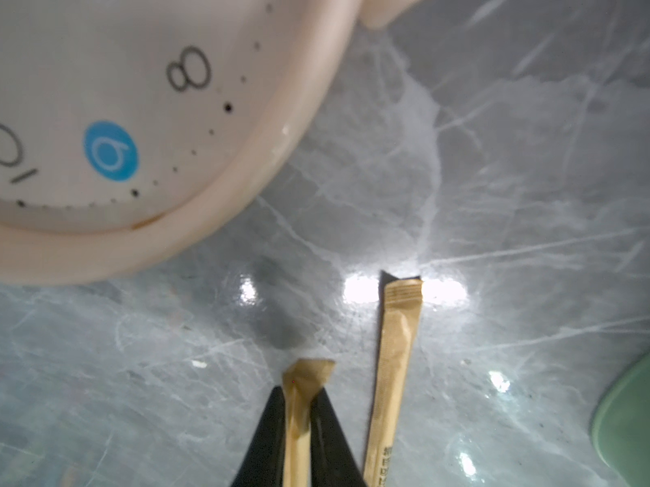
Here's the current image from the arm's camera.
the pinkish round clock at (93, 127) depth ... 48 mm
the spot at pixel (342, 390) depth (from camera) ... 116 mm
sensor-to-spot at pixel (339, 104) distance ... 73 mm
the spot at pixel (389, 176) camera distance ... 81 mm
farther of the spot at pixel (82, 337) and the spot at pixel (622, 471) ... the spot at pixel (622, 471)
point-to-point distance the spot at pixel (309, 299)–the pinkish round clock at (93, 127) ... 74 mm
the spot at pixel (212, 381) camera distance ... 113 mm
